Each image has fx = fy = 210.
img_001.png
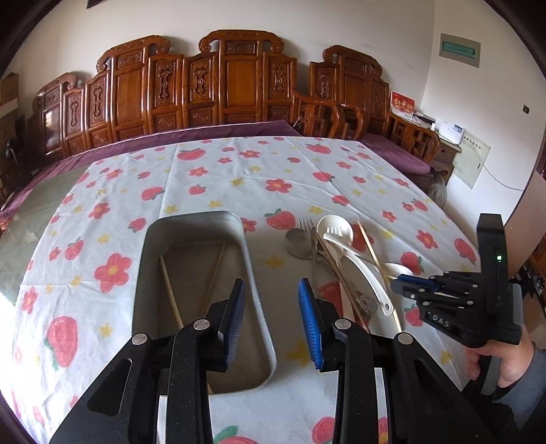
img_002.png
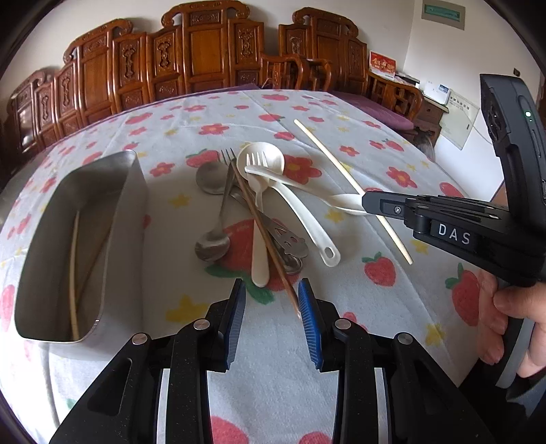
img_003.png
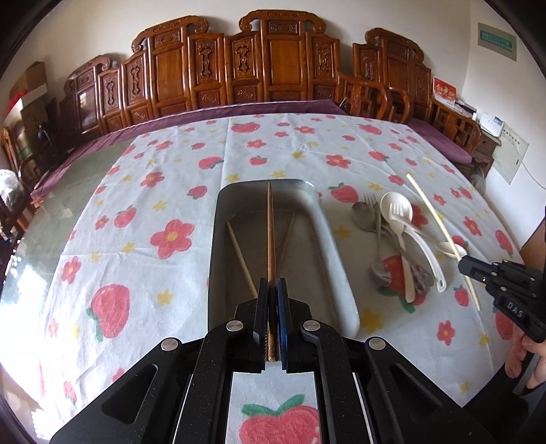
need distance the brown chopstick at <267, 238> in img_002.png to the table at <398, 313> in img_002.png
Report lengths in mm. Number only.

132

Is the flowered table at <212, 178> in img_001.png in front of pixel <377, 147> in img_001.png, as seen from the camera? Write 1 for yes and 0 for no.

1

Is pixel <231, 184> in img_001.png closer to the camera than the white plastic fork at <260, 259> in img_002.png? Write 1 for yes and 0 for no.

0

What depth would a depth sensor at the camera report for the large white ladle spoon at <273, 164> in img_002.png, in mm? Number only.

232

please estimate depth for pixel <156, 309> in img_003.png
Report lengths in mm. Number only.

206

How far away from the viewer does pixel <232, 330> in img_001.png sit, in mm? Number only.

80

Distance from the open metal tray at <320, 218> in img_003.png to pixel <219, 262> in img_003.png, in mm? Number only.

123

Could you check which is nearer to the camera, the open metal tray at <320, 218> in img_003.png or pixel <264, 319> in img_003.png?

pixel <264, 319> in img_003.png

